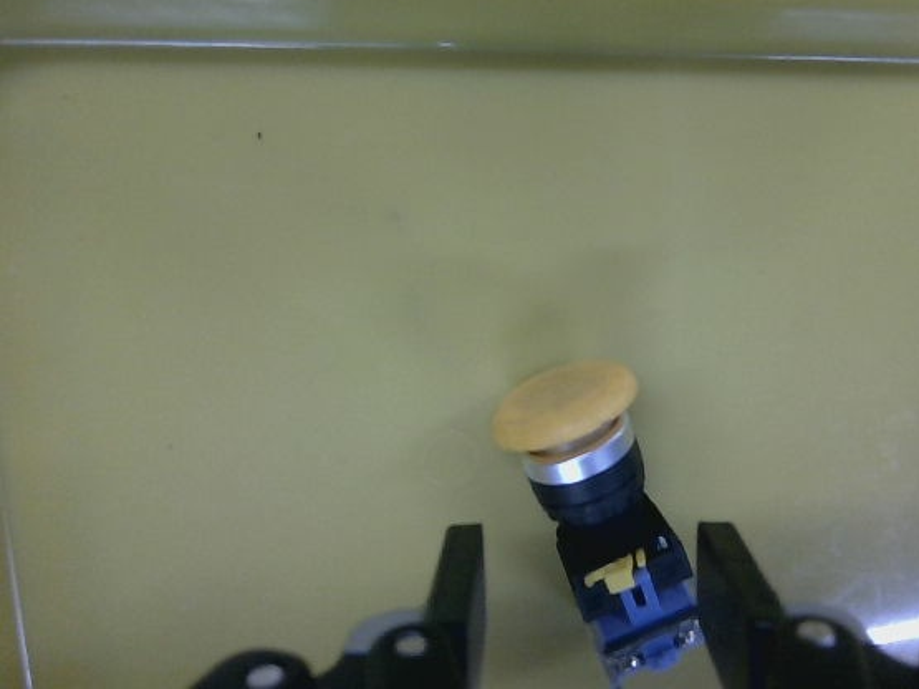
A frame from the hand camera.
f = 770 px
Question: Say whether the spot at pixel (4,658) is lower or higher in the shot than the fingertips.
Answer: Lower

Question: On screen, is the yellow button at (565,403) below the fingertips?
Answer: Nope

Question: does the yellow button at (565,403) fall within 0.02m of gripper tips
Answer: Nope

